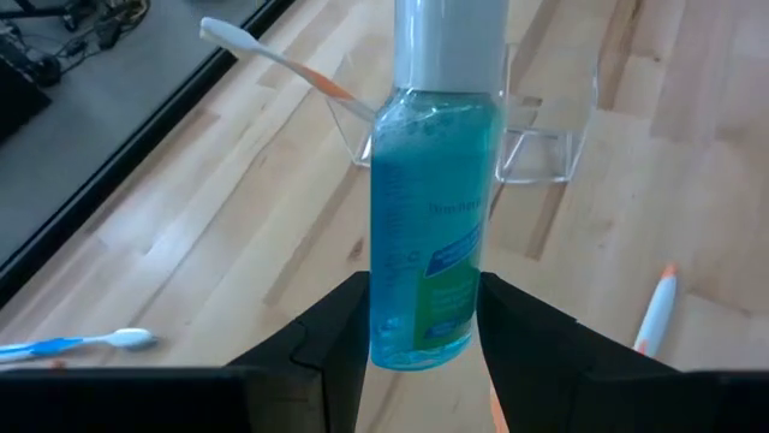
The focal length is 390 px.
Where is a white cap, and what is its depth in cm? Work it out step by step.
Location: (449, 30)
Endpoints: (396, 45), (504, 46)
Size in pixels = √((504 - 396)² + (46 - 45)²) = 108 px
Physical size ≈ 2.1 cm
Distance from the camera = focal length × physical size / size in pixels = 390 × 2.1 / 108 = 7.6 cm
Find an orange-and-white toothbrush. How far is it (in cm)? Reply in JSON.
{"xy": [650, 337], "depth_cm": 22.9}
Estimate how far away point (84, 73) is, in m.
2.285
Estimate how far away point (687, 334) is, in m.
0.231
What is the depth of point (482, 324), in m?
0.099
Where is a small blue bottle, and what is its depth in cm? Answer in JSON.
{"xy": [436, 136], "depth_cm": 7.7}
